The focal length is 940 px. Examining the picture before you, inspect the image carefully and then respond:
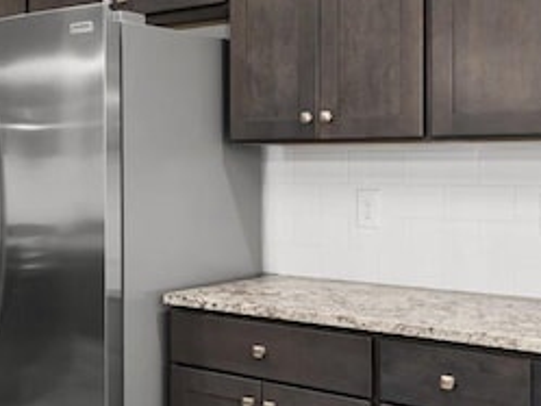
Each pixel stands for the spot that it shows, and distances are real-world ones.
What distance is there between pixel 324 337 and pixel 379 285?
2.05 ft

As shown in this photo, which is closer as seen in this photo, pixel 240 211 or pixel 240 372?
pixel 240 372

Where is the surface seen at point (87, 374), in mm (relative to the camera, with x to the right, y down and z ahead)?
(-554, 522, 2810)

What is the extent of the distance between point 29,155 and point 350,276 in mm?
1185

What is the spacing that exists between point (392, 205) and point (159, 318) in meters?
0.88

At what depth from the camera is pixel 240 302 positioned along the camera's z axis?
110 inches

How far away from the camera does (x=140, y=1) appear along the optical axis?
3.29 metres

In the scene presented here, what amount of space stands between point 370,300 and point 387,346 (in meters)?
0.33

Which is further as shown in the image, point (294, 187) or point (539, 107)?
point (294, 187)

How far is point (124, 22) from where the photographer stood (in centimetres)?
279

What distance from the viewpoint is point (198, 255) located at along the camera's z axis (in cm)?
311

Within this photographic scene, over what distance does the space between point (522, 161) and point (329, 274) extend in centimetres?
77

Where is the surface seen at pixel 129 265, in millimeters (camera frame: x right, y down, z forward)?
(-430, 192, 2825)

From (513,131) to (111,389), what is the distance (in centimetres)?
136

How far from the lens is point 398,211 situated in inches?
127

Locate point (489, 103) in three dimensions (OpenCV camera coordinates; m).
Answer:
(0.59, -0.27, 2.64)

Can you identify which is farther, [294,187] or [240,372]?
[294,187]

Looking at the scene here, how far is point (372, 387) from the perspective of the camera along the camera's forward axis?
257 centimetres

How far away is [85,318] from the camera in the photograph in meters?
2.81

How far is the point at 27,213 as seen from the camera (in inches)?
115

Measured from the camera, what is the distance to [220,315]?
9.35ft
